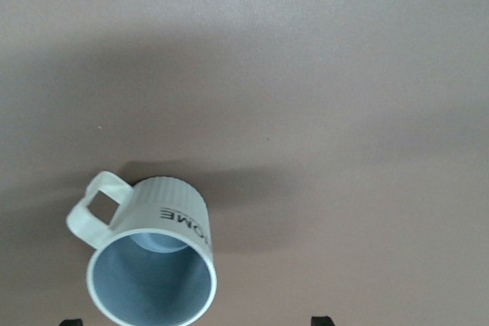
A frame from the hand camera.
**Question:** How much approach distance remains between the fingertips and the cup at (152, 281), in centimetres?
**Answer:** 14.9 cm more.

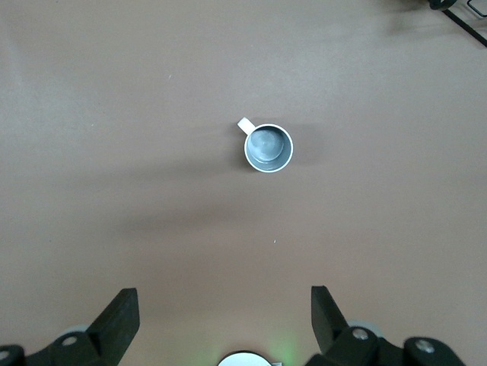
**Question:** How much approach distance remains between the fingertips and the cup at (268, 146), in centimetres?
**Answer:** 43.6 cm more.

